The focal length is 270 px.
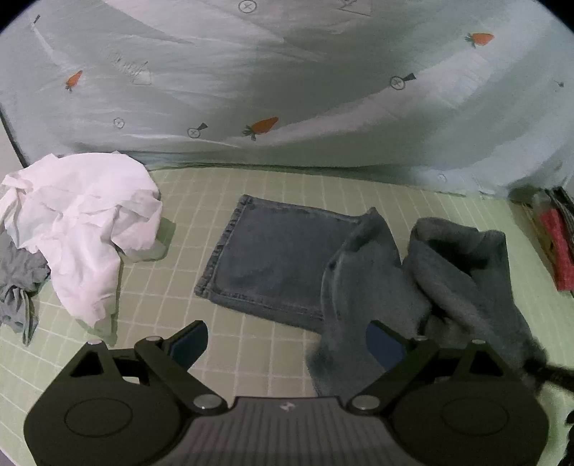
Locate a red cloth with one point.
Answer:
(556,243)

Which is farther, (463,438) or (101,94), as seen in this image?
(101,94)

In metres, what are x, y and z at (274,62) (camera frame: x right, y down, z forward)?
(-0.029, -0.327, 0.357)

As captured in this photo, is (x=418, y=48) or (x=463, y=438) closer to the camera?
(x=463, y=438)

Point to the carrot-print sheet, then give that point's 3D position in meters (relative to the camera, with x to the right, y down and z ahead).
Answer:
[287,89], at (-0.007, -0.292, 0.396)

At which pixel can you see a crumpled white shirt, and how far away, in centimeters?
(83, 222), 37.5 centimeters

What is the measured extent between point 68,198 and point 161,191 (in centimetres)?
21.6

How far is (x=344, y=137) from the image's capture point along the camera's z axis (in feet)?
1.511

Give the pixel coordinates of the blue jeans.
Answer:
(280, 258)

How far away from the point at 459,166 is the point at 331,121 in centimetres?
34.2

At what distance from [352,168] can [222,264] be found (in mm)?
342

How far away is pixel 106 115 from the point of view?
0.413m

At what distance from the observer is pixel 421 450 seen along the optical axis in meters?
0.039

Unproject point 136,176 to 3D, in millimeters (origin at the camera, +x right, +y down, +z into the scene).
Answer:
(-324, -169, 467)

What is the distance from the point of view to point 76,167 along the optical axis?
16.56 inches

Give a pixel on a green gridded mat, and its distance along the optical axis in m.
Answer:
[251,344], 0.293 m

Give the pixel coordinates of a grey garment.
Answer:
(18, 287)

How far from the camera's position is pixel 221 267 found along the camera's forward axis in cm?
35.9

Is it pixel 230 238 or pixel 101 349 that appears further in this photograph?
pixel 230 238

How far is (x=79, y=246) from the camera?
333mm

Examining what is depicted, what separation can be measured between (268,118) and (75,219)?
1.363 feet

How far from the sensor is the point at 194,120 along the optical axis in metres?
0.441

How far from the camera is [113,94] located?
0.377 meters
